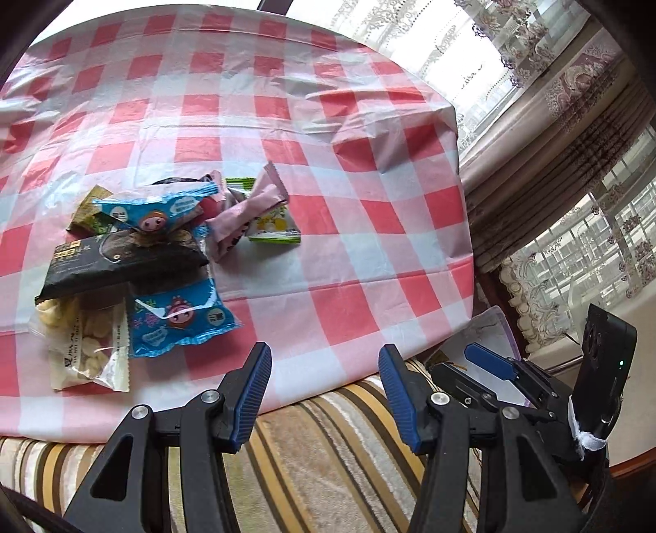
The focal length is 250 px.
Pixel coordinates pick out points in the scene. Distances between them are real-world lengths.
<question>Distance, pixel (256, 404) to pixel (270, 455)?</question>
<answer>My estimate is 6cm.</answer>
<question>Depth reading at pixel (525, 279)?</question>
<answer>Estimated at 135cm.</answer>
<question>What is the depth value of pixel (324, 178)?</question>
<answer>Maybe 30cm.</answer>
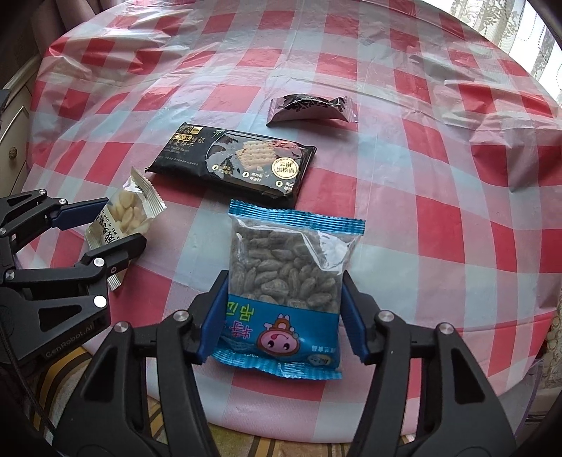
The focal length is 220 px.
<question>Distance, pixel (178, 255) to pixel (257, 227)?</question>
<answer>My estimate is 6cm.</answer>
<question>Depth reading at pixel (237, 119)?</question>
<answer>Estimated at 19cm.</answer>
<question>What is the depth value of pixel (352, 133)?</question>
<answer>Maybe 19cm.</answer>
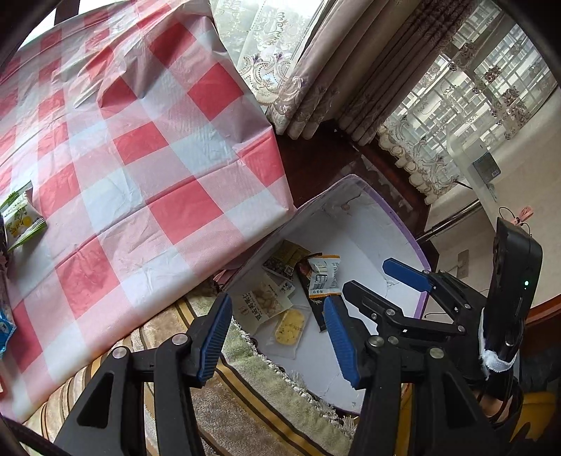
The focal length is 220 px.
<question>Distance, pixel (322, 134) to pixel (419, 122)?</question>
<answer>My estimate is 77cm.</answer>
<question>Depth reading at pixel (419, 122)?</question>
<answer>Estimated at 112cm.</answer>
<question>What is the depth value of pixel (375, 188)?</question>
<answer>Maybe 154cm.</answer>
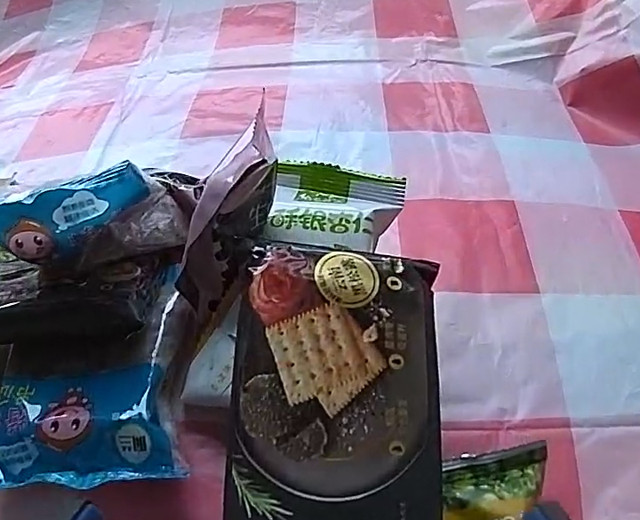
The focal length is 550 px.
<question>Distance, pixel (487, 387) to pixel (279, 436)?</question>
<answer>My estimate is 8cm.</answer>
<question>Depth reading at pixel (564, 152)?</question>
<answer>Estimated at 27cm.</answer>
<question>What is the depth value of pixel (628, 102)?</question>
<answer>Maybe 28cm.</answer>
